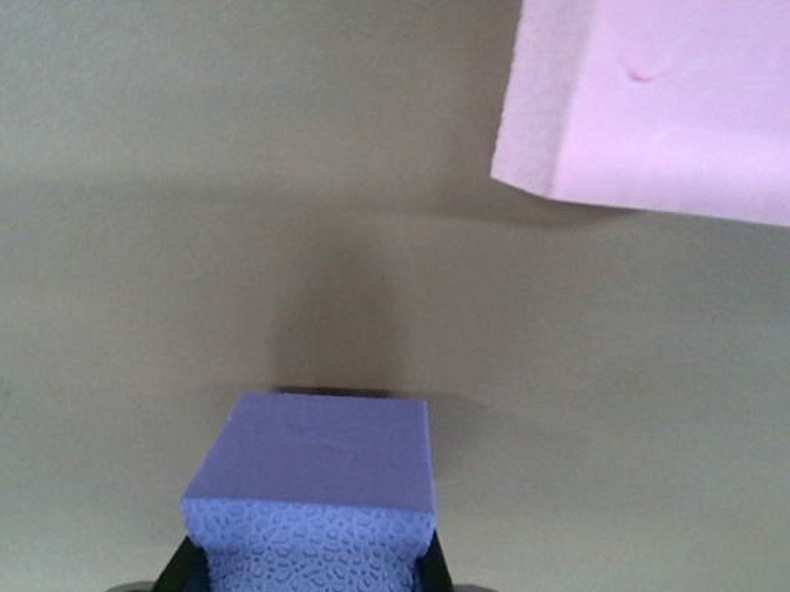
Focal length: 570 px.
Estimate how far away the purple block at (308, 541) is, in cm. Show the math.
Actual size ≈ 5.6 cm
Edges: (192, 536), (426, 547)
Size in pixels = sqrt((426 - 192)^2 + (547 - 536)^2) = 234 px
Depth = focal length * actual size / size in pixels = 570 * 5.6 / 234 = 13.6 cm
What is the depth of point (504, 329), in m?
0.187
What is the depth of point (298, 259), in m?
0.180
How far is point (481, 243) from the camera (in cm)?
17.7
